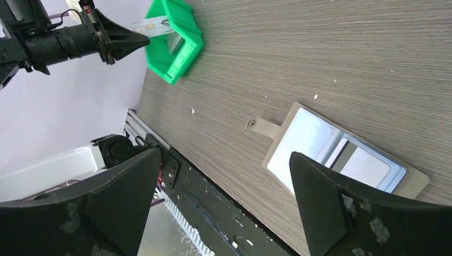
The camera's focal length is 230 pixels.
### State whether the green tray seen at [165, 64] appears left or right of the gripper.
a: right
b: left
b: left

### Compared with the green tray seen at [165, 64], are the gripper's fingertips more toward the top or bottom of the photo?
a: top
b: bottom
b: bottom

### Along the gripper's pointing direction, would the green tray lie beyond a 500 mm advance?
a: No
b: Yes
a: No

